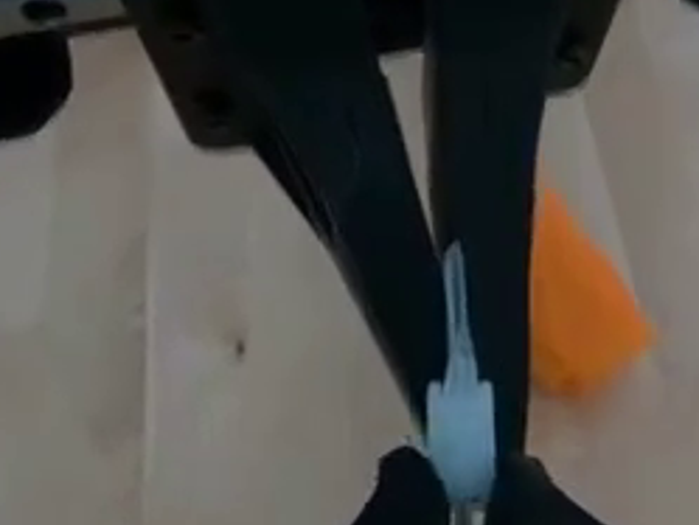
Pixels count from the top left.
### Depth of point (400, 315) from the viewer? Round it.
0.12 metres.

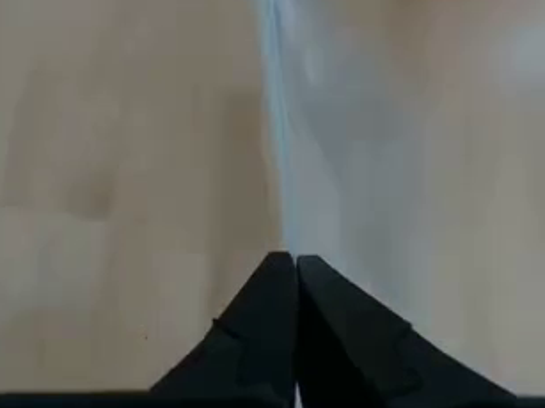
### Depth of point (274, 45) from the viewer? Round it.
0.27 metres.

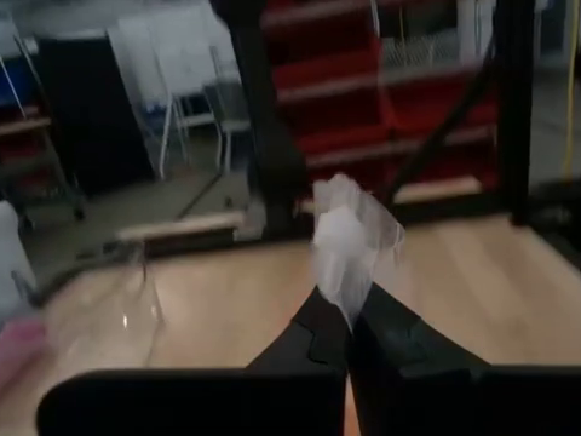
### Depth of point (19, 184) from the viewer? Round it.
4.04 metres.

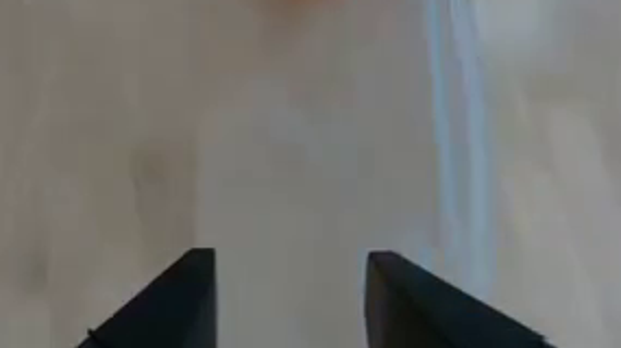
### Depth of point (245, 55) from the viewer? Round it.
0.38 metres.

